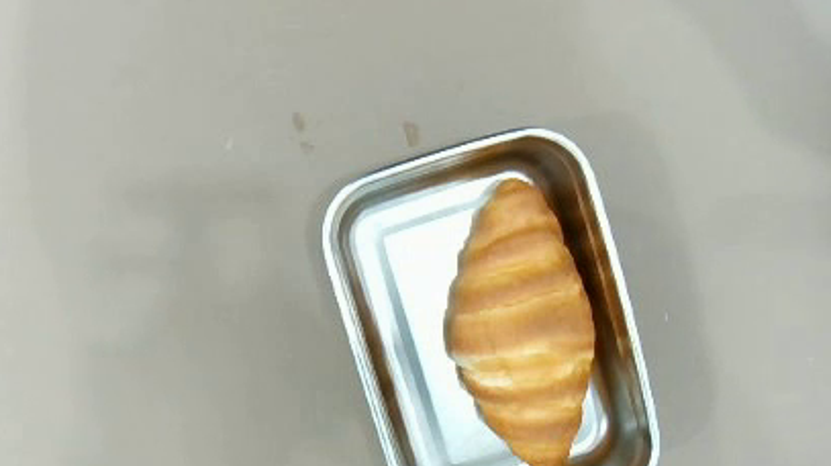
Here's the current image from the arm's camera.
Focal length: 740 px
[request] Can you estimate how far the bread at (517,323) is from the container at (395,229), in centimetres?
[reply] Roughly 8 centimetres in a straight line.
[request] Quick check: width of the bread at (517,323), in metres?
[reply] My estimate is 0.07 metres.
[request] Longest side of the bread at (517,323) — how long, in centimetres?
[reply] Looks like 14 centimetres.
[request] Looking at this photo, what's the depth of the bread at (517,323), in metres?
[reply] Roughly 0.33 metres from the viewpoint.
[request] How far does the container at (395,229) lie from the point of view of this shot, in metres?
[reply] The depth is 0.37 metres.
